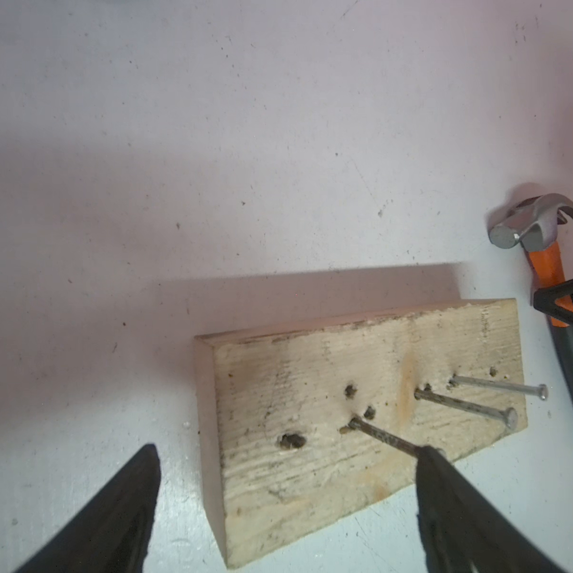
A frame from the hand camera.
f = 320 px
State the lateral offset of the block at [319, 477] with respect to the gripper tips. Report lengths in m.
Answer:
The left/right gap between the gripper fingers and the block at [319, 477] measures 0.015 m to the right.
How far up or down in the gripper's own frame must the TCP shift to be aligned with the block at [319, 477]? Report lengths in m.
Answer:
The up/down move of the end effector in its own frame that lines it up with the block at [319, 477] is 0.043 m down.
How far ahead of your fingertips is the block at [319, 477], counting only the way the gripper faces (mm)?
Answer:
The approach depth from the fingertips to the block at [319, 477] is about 24 mm.
